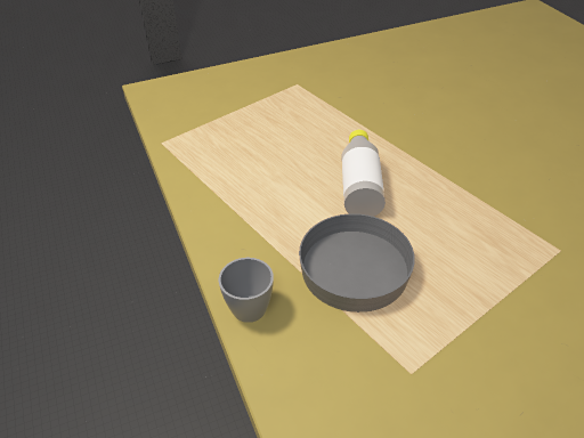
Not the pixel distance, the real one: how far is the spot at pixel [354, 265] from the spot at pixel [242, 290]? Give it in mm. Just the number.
148

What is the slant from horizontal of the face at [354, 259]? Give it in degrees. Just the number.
0

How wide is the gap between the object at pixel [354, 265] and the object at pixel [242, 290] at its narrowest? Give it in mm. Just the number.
45

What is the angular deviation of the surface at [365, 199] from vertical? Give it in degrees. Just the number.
0

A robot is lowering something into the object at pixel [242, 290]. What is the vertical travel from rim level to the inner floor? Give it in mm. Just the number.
55

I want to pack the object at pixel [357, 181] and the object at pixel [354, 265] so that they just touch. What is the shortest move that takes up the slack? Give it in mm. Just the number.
23

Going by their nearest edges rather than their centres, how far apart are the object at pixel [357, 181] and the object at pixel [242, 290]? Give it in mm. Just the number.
168

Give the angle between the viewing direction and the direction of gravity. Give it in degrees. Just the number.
46

